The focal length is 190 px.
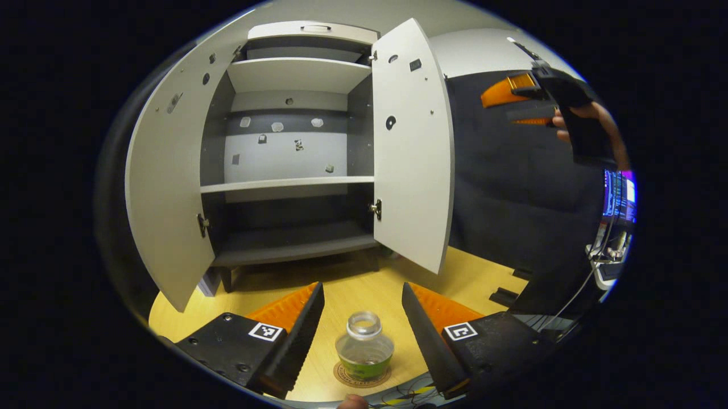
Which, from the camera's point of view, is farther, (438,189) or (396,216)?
(396,216)

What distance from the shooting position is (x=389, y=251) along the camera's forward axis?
63.8cm

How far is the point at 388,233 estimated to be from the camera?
0.451 meters

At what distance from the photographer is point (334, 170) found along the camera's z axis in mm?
727

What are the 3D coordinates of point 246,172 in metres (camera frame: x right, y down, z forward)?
(-0.434, -0.147, 0.570)

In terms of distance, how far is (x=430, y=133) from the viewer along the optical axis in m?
0.286

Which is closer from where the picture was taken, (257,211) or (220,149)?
(220,149)

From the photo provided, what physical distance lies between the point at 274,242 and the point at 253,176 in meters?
0.311

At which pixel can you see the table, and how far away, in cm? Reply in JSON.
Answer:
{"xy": [364, 289], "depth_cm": 46.1}

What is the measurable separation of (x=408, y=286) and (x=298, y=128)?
0.708 meters

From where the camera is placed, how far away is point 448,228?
0.286m

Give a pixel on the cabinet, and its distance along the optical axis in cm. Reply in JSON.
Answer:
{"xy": [296, 159], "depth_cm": 64.5}

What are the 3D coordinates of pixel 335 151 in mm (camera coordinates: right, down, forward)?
(-110, -263, 709)

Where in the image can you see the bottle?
(364,346)

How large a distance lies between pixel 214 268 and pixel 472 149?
1333 mm

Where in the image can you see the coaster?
(347,379)

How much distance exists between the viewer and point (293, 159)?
2.102 feet

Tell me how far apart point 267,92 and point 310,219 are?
25.04 inches

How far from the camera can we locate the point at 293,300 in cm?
10.6

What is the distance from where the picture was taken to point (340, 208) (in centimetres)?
72.5
